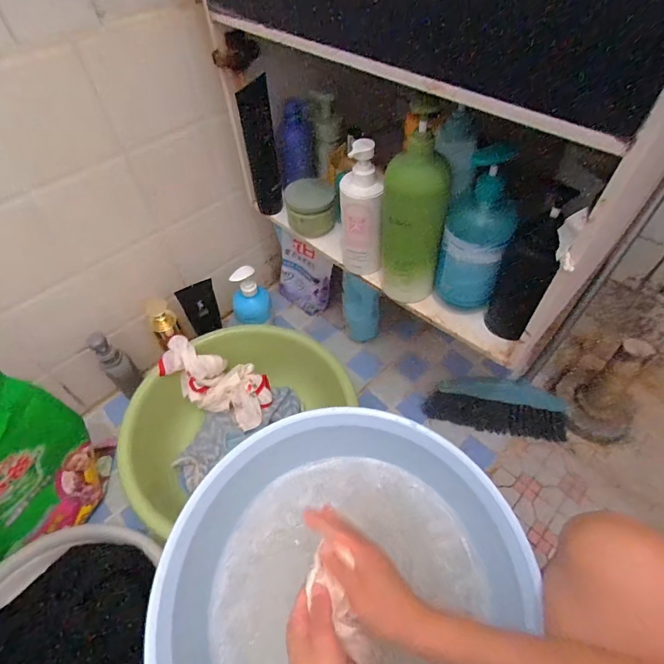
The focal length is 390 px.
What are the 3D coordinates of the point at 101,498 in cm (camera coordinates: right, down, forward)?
(-43.4, 31.4, 74.1)

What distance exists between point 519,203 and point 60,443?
750mm

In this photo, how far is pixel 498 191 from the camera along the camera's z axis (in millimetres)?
454

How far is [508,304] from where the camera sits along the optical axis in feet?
1.71

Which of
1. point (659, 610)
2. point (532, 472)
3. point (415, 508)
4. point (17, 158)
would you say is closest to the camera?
point (659, 610)

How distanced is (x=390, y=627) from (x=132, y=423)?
0.56 m

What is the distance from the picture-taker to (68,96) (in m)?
0.56

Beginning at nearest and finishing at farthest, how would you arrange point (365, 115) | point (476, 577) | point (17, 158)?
point (476, 577) < point (17, 158) < point (365, 115)

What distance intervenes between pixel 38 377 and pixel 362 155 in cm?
73.3

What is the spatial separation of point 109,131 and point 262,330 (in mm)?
429

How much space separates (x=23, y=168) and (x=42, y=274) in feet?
0.61

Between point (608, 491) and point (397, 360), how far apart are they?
0.50 metres

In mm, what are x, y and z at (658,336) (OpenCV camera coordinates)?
(696, 10, 838)

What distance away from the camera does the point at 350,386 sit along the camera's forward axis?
758 millimetres

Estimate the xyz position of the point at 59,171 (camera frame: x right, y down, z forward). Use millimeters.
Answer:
(-433, -255, 625)

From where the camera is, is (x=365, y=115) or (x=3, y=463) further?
(x=365, y=115)

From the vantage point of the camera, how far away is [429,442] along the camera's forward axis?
0.50m

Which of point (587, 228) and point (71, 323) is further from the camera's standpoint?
point (71, 323)

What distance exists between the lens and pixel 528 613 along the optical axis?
0.41 meters

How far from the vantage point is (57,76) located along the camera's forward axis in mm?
539

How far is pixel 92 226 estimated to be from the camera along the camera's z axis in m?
0.71

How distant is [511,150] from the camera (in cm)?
41.6
